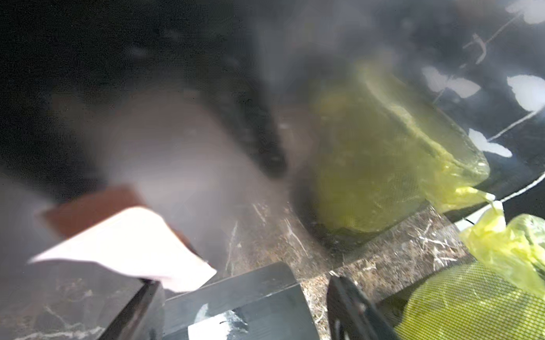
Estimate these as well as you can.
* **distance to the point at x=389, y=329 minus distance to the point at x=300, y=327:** -33.8 cm
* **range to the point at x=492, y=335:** 35.4 cm
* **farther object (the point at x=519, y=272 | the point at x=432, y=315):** the point at x=432, y=315
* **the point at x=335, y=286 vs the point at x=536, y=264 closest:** the point at x=335, y=286
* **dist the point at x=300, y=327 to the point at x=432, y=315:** 18.6 cm
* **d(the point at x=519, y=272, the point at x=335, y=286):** 32.5 cm
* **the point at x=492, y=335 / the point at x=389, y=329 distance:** 37.6 cm
